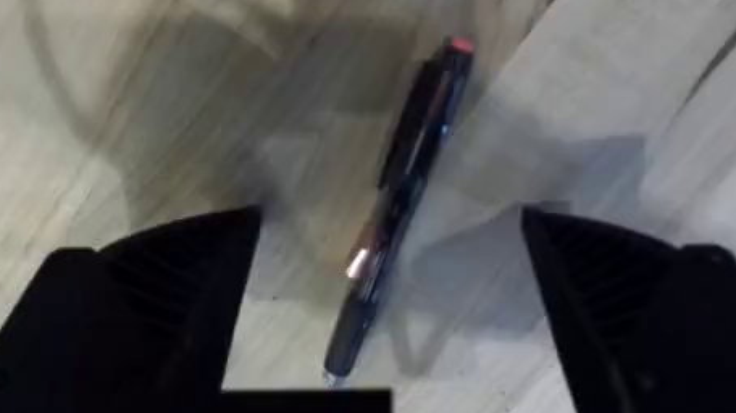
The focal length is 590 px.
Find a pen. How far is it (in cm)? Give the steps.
Position in the image: (396, 205)
Edges: (329, 377), (456, 39)
Apparent size = √((456 − 329)² + (377 − 39)²) = 361 px
Physical size ≈ 13.2 cm
Depth = focal length × physical size ÷ apparent size = 590 × 13.2 ÷ 361 = 21.6 cm
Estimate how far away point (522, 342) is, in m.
0.231
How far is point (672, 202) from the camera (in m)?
0.215
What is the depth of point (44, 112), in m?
0.193
